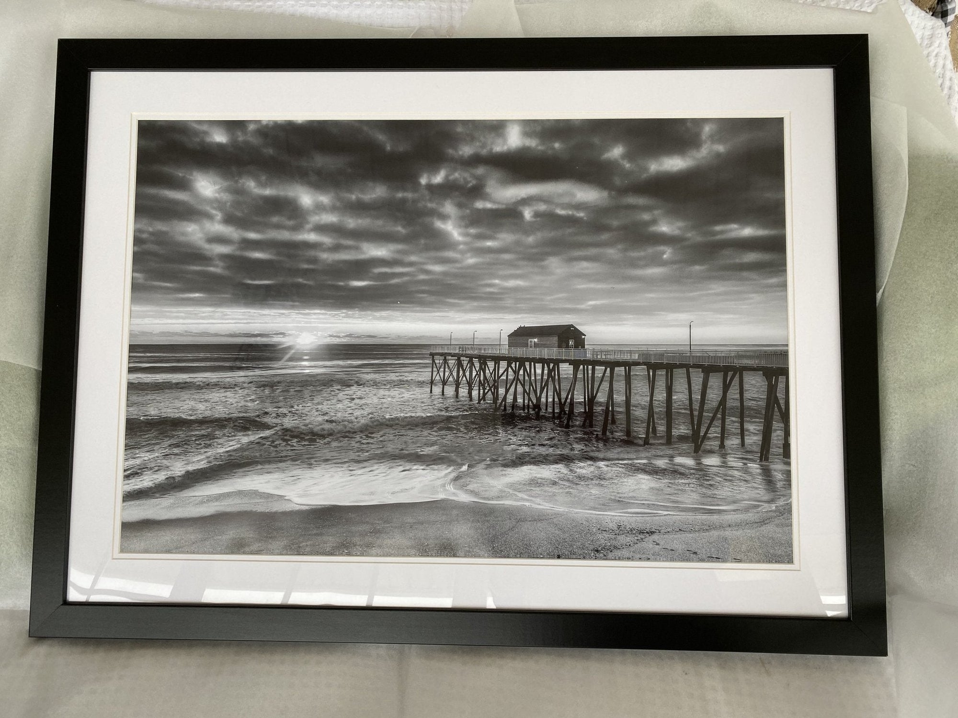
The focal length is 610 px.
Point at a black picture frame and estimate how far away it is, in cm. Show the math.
Position in the image: (461, 620)
Endpoints: (47, 333), (874, 367)
Size in pixels = √((874 − 47)² + (367 − 333)²) = 828 px
True size ≈ 74.4 cm
Distance = focal length × true size ÷ size in pixels = 610 × 74.4 ÷ 828 = 54.8 cm
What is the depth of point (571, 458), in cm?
54.9
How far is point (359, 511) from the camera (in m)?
0.55
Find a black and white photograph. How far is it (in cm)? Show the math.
Position in the image: (459, 342)
Endpoints: (133, 342), (784, 342)
Size in pixels = 784 − 133 = 651 px
True size ≈ 59.3 cm
Distance = focal length × true size ÷ size in pixels = 610 × 59.3 ÷ 651 = 55.6 cm
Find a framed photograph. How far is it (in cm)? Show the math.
Position in the image: (461, 345)
Endpoints: (48, 340), (875, 351)
Size in pixels = √((875 − 48)² + (351 − 340)²) = 827 px
True size ≈ 75.2 cm
Distance = focal length × true size ÷ size in pixels = 610 × 75.2 ÷ 827 = 55.5 cm
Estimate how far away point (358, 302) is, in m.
0.56
